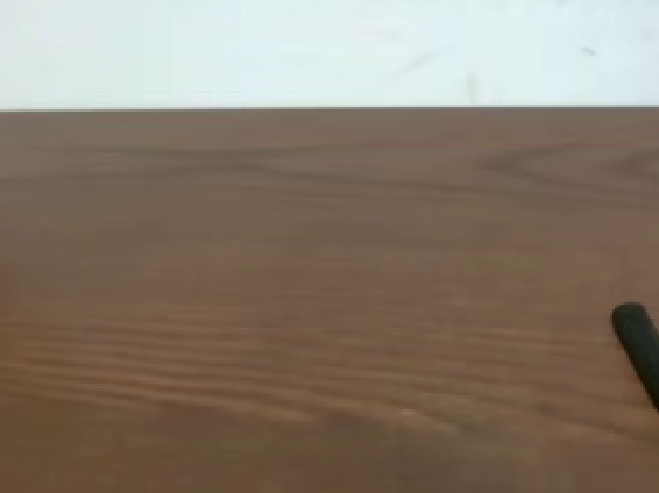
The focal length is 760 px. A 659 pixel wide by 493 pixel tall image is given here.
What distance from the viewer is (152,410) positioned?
358 mm

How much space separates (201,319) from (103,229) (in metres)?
0.14

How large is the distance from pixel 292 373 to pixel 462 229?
151 millimetres

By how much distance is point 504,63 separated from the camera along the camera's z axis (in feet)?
1.86

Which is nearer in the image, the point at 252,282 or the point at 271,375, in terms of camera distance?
the point at 271,375

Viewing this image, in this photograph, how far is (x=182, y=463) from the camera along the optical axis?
32.7 cm

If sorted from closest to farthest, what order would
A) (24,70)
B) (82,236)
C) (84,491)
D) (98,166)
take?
(84,491), (82,236), (98,166), (24,70)

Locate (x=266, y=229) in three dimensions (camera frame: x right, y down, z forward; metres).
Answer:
(-0.038, -0.010, 0.484)

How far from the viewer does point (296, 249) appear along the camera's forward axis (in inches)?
18.04

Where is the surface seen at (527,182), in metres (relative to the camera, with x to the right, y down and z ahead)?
(0.131, -0.042, 0.491)

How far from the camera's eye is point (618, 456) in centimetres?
29.5

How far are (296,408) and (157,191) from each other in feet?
0.83

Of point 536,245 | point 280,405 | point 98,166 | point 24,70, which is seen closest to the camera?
point 280,405

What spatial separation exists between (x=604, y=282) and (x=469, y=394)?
11.1cm

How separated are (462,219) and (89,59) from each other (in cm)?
37.1

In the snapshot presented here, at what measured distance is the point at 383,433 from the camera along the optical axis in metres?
0.33

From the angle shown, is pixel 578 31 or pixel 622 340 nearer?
pixel 622 340

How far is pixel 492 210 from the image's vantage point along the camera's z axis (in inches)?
18.45

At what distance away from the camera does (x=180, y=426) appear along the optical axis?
1.137ft

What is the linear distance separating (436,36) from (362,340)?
0.940ft

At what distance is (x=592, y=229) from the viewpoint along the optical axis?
1.433 feet

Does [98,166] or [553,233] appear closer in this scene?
[553,233]

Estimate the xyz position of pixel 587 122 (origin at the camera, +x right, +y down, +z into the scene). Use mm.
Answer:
(192, -92, 552)
